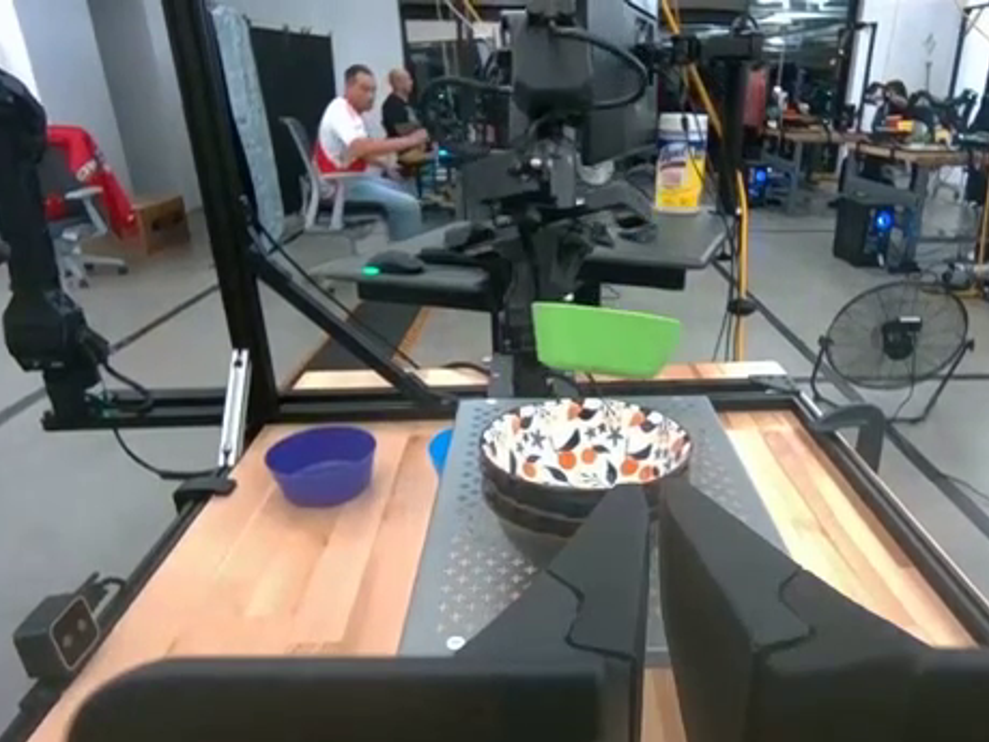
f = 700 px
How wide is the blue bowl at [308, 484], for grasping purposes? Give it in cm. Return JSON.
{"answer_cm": 11.7}
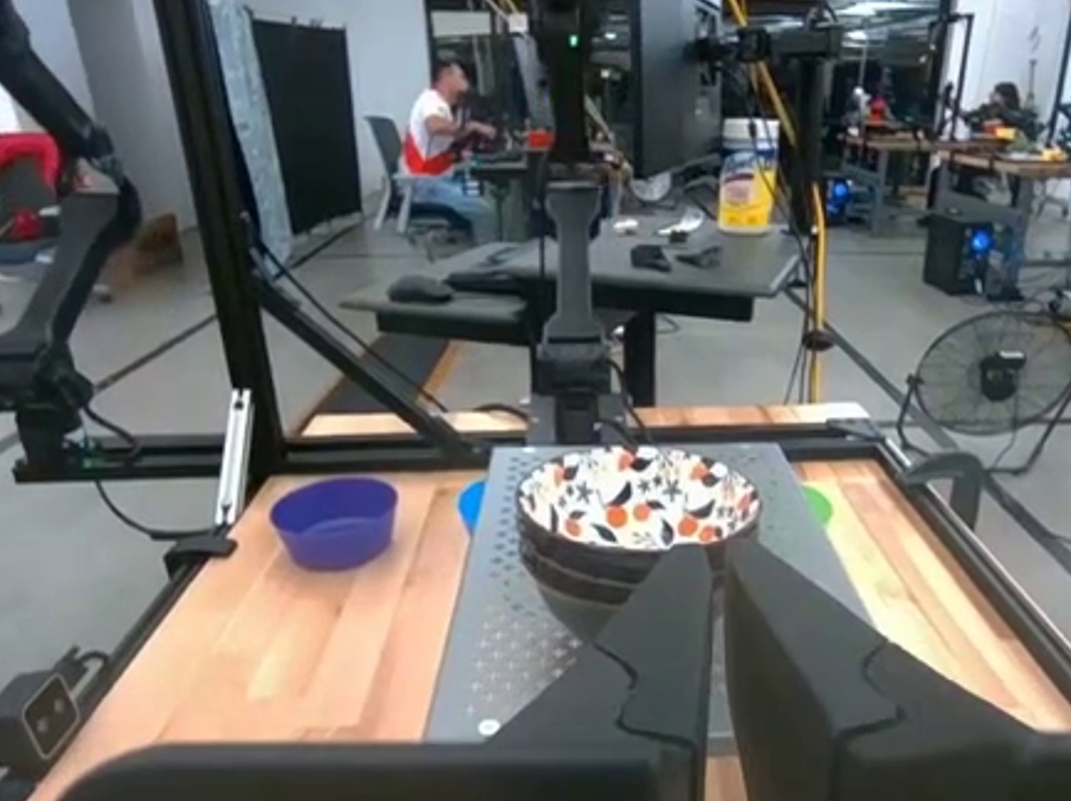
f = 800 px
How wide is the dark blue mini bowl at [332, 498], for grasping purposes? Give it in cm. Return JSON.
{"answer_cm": 11.7}
